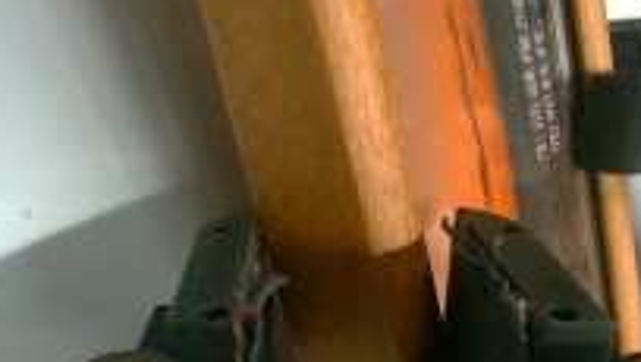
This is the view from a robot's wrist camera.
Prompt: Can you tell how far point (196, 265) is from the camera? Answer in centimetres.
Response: About 8.3 cm from the camera.

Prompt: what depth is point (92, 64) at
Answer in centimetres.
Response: Point (92, 64) sits about 12.0 cm away.

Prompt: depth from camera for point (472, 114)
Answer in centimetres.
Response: 12.4 cm or so.

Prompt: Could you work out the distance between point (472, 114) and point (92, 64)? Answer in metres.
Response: About 0.068 m apart.

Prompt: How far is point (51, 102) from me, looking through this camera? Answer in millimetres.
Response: Approximately 112 mm.

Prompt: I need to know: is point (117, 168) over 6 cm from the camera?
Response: Yes.

